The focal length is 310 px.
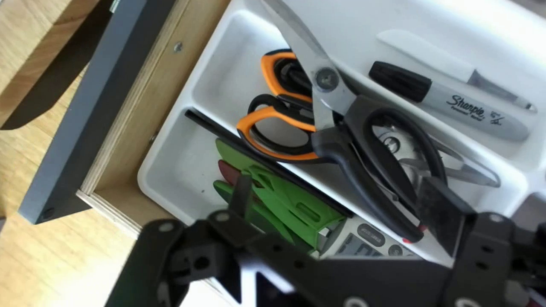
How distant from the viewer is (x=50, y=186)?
228mm

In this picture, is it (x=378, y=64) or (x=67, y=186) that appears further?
(x=378, y=64)

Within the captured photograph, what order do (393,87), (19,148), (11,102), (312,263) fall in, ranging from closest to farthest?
1. (312,263)
2. (393,87)
3. (11,102)
4. (19,148)

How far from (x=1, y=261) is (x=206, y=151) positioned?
5.118 ft

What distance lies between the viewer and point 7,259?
1.321 metres

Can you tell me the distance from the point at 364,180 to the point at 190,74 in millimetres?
180

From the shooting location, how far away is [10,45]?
0.360 metres

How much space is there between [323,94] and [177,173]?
6.72 inches

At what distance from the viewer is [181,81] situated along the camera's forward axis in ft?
0.925

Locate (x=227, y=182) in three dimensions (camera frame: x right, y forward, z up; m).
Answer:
(-0.047, 0.315, -0.028)

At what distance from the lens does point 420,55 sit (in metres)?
0.274

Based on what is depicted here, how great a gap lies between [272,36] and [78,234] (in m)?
1.334

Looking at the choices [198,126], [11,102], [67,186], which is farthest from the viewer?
[11,102]

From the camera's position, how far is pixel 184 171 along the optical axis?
1.037 ft

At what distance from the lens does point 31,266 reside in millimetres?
1300

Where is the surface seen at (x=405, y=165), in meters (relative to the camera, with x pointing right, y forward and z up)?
(0.102, 0.243, -0.008)

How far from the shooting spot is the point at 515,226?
11.3cm

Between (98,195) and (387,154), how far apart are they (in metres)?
0.232

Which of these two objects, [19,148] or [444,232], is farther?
[19,148]

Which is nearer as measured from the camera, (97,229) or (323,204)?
(323,204)

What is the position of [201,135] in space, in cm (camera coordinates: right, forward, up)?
(-7.3, 31.3, 2.0)

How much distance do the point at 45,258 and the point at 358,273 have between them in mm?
1588

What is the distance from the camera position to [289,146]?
28.9cm
